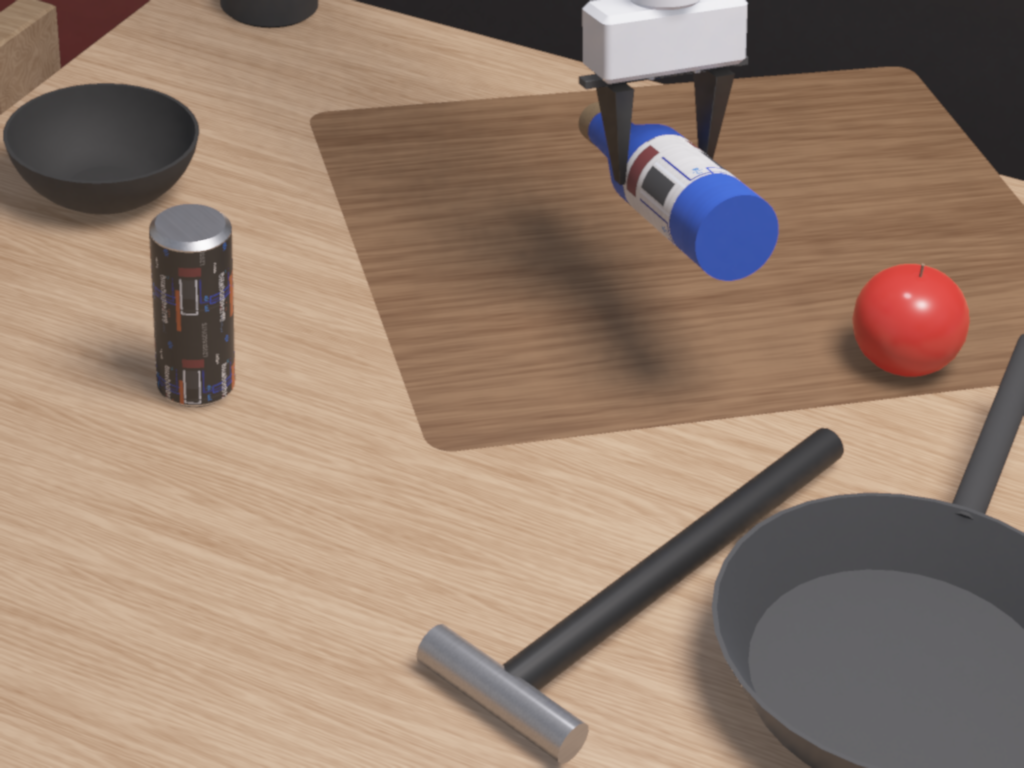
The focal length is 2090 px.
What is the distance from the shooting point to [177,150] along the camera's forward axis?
162.0cm

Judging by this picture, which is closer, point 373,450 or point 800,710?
point 800,710

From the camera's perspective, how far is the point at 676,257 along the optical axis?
1.590 metres

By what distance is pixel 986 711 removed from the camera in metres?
1.226

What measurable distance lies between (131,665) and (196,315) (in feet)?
0.829

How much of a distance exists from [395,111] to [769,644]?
2.169 ft

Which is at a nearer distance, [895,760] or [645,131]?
[895,760]

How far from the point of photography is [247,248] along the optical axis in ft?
5.128

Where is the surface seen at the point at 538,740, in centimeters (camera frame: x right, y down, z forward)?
(1.5, 20.0, 117.2)

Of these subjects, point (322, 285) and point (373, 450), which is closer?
point (373, 450)

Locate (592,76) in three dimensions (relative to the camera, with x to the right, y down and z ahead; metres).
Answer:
(0.054, -0.205, 1.395)

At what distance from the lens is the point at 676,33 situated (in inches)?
54.28

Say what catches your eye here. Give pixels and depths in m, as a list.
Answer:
- bottle (691,199): 1.356 m
- bowl (101,145): 1.642 m

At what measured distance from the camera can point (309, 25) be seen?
184.3 centimetres

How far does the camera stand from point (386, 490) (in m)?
1.355

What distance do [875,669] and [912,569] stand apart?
0.310 ft

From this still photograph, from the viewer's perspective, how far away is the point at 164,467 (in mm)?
1359

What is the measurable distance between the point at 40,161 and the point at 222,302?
0.323m
